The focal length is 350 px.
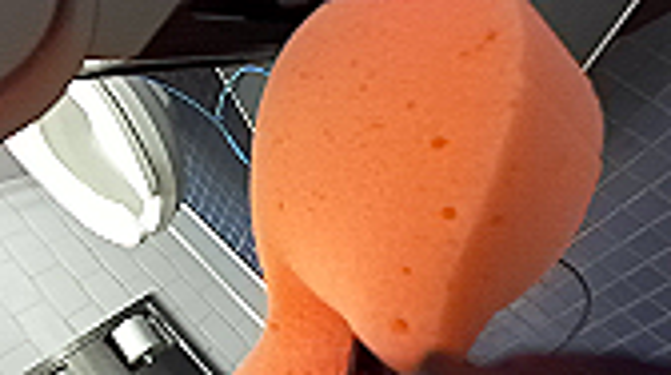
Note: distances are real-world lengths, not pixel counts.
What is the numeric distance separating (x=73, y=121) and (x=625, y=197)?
1.171 m

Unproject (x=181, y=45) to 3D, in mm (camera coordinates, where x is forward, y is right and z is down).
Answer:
(188, -78, -79)

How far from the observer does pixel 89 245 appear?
1.193 m

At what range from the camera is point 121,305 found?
109.9 centimetres

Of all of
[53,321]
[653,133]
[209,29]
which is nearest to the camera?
[209,29]

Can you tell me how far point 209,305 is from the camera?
3.850 feet

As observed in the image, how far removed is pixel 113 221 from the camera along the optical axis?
33.18 inches

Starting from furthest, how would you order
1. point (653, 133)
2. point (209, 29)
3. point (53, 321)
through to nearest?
1. point (53, 321)
2. point (653, 133)
3. point (209, 29)

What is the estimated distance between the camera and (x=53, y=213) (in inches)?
48.52

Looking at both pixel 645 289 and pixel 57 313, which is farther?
pixel 57 313

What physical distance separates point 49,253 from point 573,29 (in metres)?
1.454

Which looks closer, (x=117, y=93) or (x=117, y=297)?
(x=117, y=93)

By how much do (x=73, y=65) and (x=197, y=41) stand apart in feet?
0.302

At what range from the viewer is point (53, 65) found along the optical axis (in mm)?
107

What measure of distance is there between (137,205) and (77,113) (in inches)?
10.61

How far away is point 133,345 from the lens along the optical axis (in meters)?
1.024

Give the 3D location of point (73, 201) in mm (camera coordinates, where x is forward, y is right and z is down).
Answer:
(876, -637, 27)

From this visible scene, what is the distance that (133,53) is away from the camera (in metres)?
0.162

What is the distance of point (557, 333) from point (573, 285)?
130 mm

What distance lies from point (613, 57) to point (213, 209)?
43.69 inches

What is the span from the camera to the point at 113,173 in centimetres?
86.8

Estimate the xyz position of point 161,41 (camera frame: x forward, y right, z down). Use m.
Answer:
(0.179, -0.085, -0.077)

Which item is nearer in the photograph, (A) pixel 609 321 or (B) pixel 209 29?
(B) pixel 209 29
